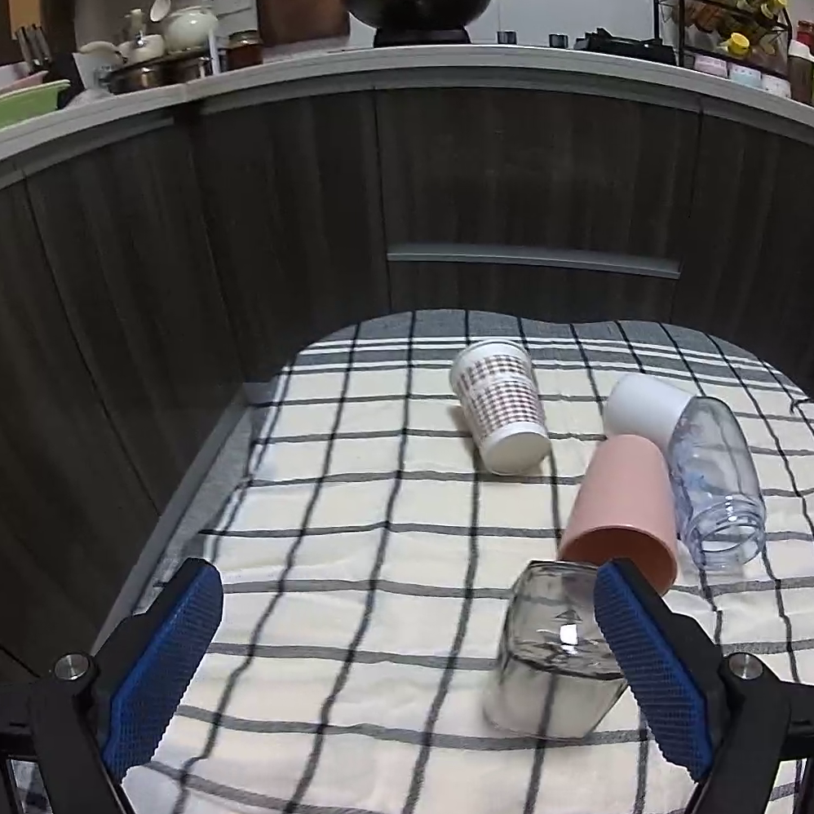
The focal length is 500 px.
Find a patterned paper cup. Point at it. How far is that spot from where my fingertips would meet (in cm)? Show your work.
Where the fingertips would meet: pixel (406, 557), depth ≈ 13.1 cm
Patterned paper cup: pixel (493, 379), depth ≈ 38.5 cm
Ahead = object depth − fingertip depth = 38.5 − 13.1 = 25.4 cm
Right of the fingertips ≈ 6.7 cm
Down from the fingertips ≈ -7.1 cm
Distance = √(ahead² + right² + down²) = √(25.4² + 6.7² + (-7.1)²) = 27.2 cm
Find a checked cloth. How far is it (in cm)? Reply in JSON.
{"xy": [329, 780], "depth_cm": 21.2}
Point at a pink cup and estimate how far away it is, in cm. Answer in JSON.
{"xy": [624, 515], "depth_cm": 25.6}
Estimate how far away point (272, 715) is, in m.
0.242
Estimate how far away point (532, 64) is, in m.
0.659
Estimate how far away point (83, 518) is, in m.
0.655
